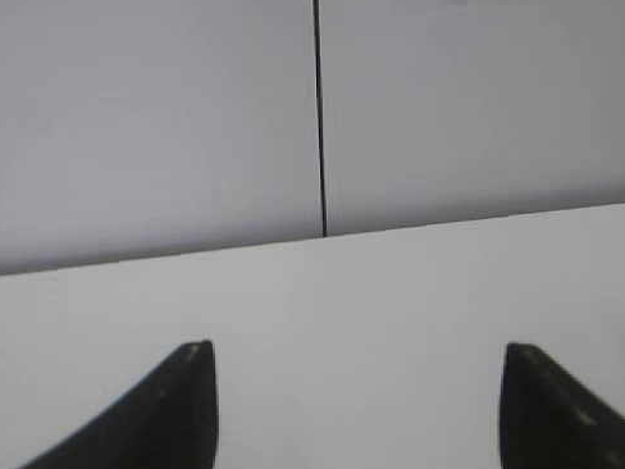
Query: Depth of the surface at <579, 355> from the viewer?
(A) 1081 mm (B) 518 mm (C) 2257 mm (D) 4712 mm
Result: B
Query: At what distance from the camera does the surface at <434, 345> appear?
(A) 2478 mm (B) 5328 mm (C) 1153 mm (D) 536 mm
Result: D
Query: How long would a straight line from the surface at <468, 464> to the surface at <579, 355> be?
(A) 146 mm (B) 86 mm (C) 248 mm
Result: A
